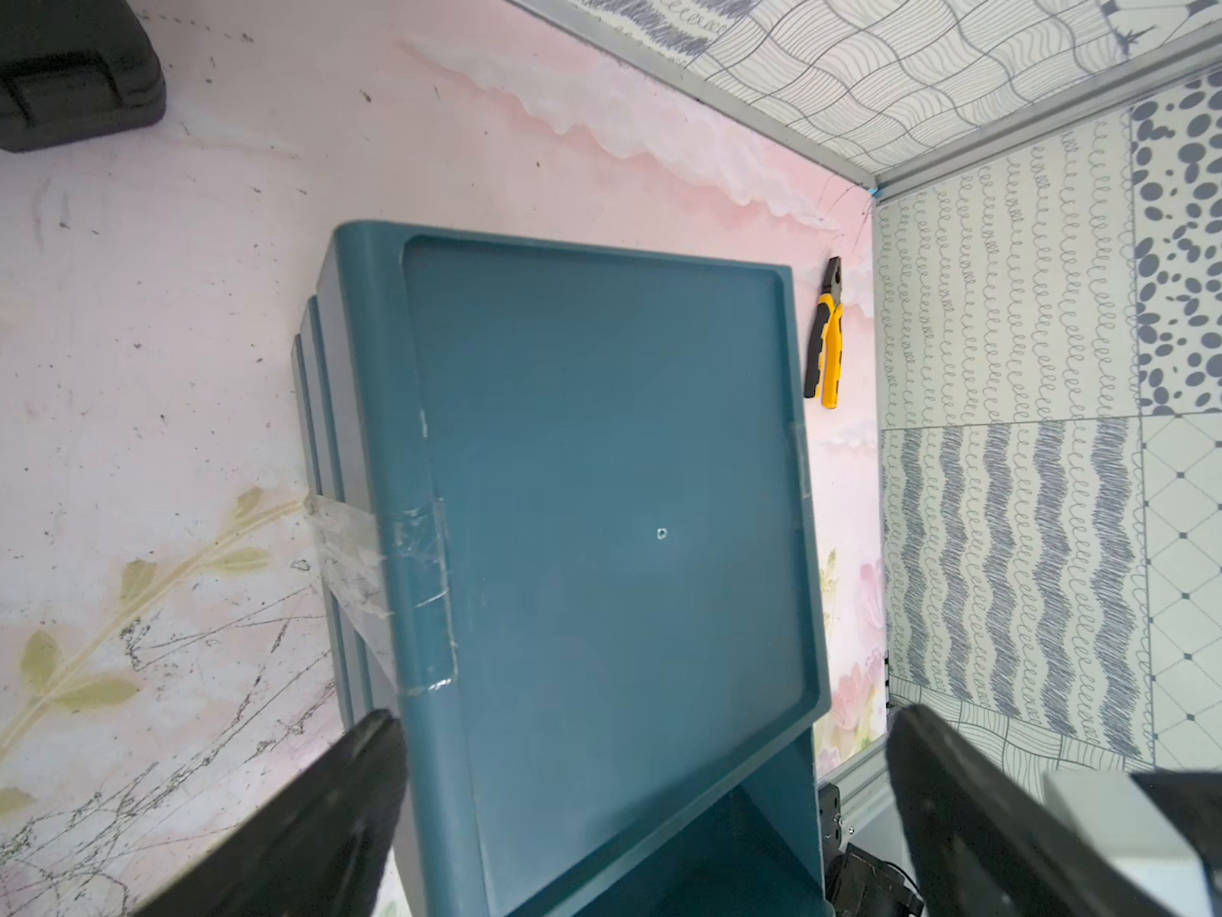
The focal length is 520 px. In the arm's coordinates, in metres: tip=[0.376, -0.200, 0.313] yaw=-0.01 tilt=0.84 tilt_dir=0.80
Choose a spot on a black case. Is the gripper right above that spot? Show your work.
Black case: pixel (40, 71)
Going straight down, the gripper lands at: (498, 648)
Gap right in the image ≈ -0.141 m
Gap up in the image ≈ 0.207 m
Image right, in the arm's axes = (cos(yaw), sin(yaw)) = (cos(-0.01), sin(-0.01)) = (1.000, -0.010)
Image up, in the arm's axes = (-sin(yaw), cos(yaw)) = (0.010, 1.000)
Move = gap right · image right + gap up · image up = -0.141 · (1.000, -0.010) + 0.207 · (0.010, 1.000) = (-0.139, 0.208) m
Target = tip + move = (0.376, -0.200) + (-0.139, 0.208) = (0.237, 0.008) m
Length of the move = √((-0.139)² + 0.208²) = 0.250 m
Lined up (within 0.02 m)? 0.250 ≥ 0.02, so no
